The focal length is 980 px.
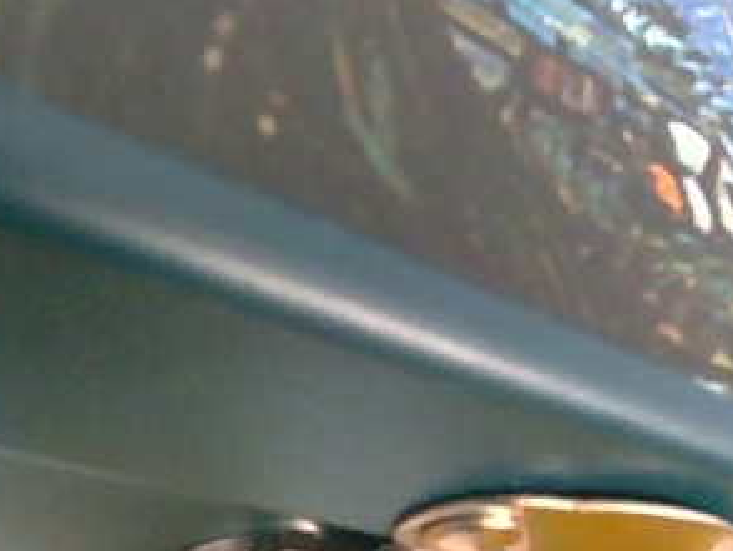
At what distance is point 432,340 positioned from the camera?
47 mm

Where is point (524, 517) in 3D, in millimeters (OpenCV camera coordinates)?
(9, 14, 57)

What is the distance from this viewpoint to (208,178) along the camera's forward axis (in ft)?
0.142

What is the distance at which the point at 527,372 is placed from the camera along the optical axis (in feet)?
0.164

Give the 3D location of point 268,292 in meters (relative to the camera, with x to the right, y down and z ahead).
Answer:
(-0.004, 0.001, 0.043)

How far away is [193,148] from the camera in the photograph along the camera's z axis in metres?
0.044

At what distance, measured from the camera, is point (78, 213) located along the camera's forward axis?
3.9 centimetres

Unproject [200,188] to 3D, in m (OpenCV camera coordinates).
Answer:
(-0.007, -0.004, 0.042)

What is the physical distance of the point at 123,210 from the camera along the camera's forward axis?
0.040m

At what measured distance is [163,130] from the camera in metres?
0.043

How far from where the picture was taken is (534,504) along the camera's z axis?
5.6 centimetres

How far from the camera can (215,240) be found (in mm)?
42
